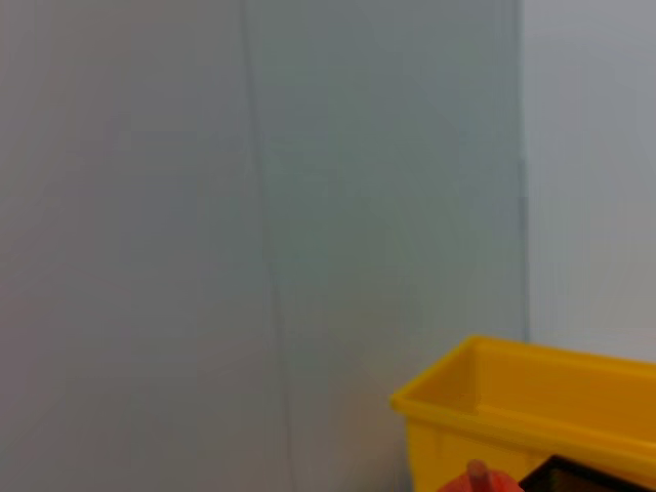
Operator: Q: distance between pixel (119, 283) and pixel (561, 55)? [mm] Return JSON.
Robot: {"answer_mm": 539}
Operator: Q: distance between pixel (202, 247) and pixel (339, 347)? [mm] Return JSON.
Robot: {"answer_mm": 156}
Operator: Q: distance between pixel (555, 233) and pixel (376, 54)? [mm] Return JSON.
Robot: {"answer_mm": 338}
Operator: How far does the camera sit from pixel (202, 247)? [mm] Return JSON.
Robot: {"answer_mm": 369}
Operator: closest to cam between pixel (555, 233) and pixel (376, 54)? Return JSON.
Robot: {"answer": "pixel (376, 54)"}
Operator: i need the depth for pixel (339, 347)
[mm] Return JSON.
Robot: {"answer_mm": 476}
